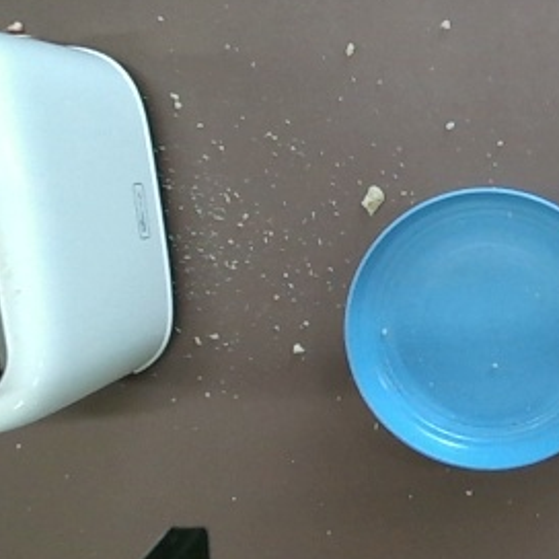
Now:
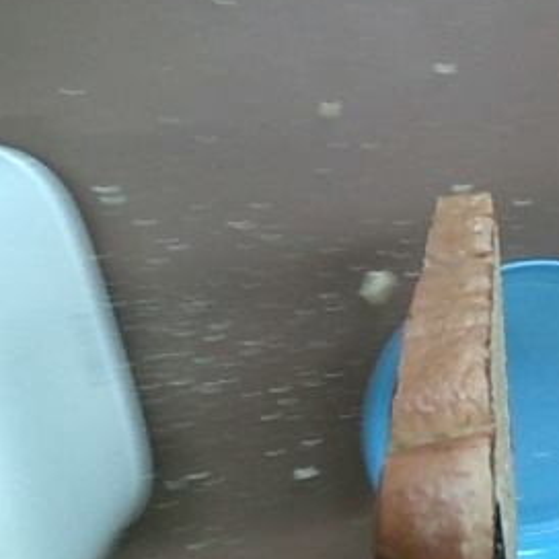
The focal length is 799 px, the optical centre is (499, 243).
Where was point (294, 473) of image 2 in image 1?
[293, 347]
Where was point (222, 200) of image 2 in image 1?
[261, 114]
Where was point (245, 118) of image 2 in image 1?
[285, 50]
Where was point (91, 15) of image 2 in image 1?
out of view
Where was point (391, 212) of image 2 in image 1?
[392, 139]
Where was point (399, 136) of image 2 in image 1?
[405, 77]
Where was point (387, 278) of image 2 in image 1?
[383, 194]
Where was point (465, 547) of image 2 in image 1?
moved
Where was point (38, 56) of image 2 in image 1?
out of view
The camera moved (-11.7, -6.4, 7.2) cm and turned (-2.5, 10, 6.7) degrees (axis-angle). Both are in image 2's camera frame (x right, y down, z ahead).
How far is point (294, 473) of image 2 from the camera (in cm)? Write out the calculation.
Match in image 1: (293, 347)
Lens distortion: small
Without the rotation = (293, 347) rotated by (2.5, -10, -6.7) degrees = (150, 350)
Shift in x = 150 - 294 = -144 px
Pixels from centre = 150 - 499 = -349 px
Depth = (focal length * move right - pixels from centre * move ahead) / shift = (799 * (-11.7) - (-349) * 7.2) / (-144) = (-9348.3 - (-2512.8)) / (-144) = -6835.5 / (-144) = 47.5 cm
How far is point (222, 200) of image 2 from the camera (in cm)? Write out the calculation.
Match in image 1: (261, 114)
Lens distortion: small
Without the rotation = (261, 114) rotated by (2.5, -10, -6.7) degrees = (80, 107)
Shift in x = 80 - 222 = -142 px
Pixels from centre = 80 - 499 = -419 px
Depth = (focal length * move right - pixels from centre * move ahead) / shift = (799 * (-11.7) - (-419) * 7.2) / (-142) = (-9348.3 - (-3016.8)) / (-142) = -6331.5 / (-142) = 44.6 cm
